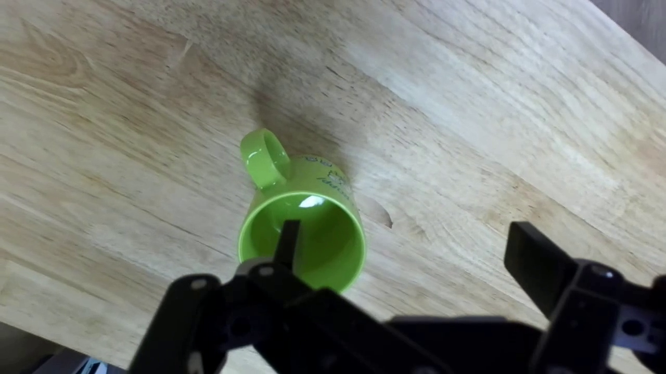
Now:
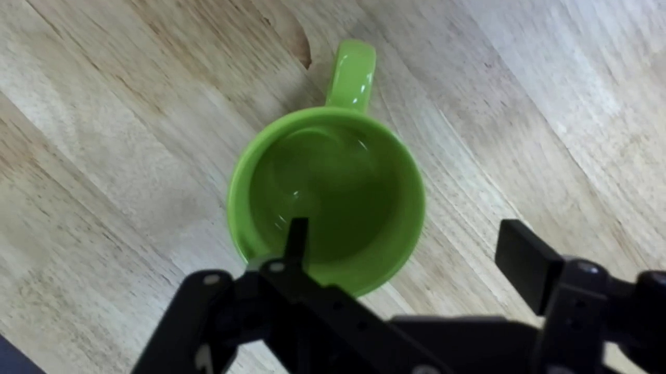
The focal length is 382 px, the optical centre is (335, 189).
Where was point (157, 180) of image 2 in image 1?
hidden
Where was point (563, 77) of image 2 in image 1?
[572, 177]
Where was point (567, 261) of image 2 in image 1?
on the gripper
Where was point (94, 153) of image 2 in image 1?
hidden
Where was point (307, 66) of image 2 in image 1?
[390, 226]
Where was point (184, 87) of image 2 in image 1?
hidden
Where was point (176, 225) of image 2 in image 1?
hidden
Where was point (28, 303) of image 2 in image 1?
out of view
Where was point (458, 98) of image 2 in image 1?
[498, 213]
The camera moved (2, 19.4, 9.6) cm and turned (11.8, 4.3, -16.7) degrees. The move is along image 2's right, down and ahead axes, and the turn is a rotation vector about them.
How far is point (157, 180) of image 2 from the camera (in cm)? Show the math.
Match in image 1: hidden, so can't triangulate
Depth by eye ≈ 25.1 cm
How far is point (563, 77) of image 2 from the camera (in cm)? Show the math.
Match in image 1: (572, 177)
Lens distortion: small
With the camera's turn undone = (572, 177) rotated by (-11.8, -4.3, 16.7) degrees = (523, 319)
Shift in y = 319 − 77 = 242 px
Pixels from centre = 319 − 189 = 130 px
Depth = (focal length × move down − pixels from centre × move ahead) ÷ shift = (382 × 19.4 − 130 × 9.6) ÷ 242 = (7410.8 − 1248) ÷ 242 = 6162.8 ÷ 242 = 25.5 cm
